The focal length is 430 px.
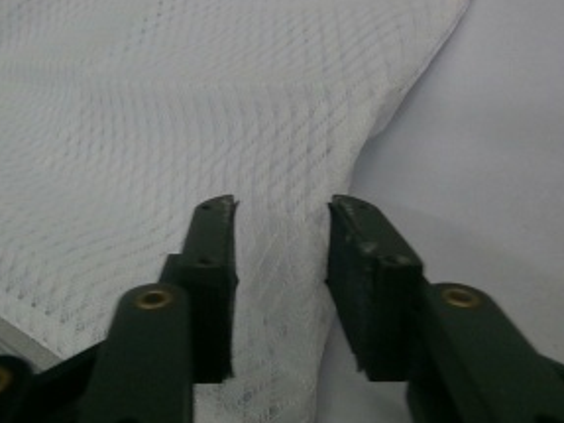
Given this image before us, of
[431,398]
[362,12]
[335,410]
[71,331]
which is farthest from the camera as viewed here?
[362,12]

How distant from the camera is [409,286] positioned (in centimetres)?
7.3

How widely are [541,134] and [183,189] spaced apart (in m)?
0.113

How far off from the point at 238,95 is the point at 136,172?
5.1 centimetres

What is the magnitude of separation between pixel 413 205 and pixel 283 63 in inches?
3.23

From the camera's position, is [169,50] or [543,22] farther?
[169,50]

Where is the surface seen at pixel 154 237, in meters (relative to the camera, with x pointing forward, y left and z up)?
(0.144, 0.044, -0.009)

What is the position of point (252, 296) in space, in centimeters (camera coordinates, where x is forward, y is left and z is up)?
(10.9, 0.8, -2.2)

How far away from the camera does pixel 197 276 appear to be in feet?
0.242

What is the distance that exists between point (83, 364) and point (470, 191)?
0.343ft

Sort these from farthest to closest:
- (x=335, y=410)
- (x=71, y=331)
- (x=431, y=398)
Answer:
(x=71, y=331) > (x=335, y=410) > (x=431, y=398)

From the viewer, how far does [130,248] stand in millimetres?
145

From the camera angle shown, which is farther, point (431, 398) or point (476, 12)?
point (476, 12)

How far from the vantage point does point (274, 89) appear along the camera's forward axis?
0.163 metres

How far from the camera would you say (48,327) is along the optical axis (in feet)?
0.437

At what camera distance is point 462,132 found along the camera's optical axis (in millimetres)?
132

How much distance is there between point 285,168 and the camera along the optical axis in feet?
0.440

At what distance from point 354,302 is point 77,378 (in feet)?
0.161

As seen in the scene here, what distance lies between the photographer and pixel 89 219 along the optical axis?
164 millimetres

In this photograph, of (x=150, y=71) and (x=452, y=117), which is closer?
(x=452, y=117)

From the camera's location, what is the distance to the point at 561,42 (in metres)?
0.138

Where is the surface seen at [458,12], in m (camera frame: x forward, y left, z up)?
(0.154, -0.062, 0.070)
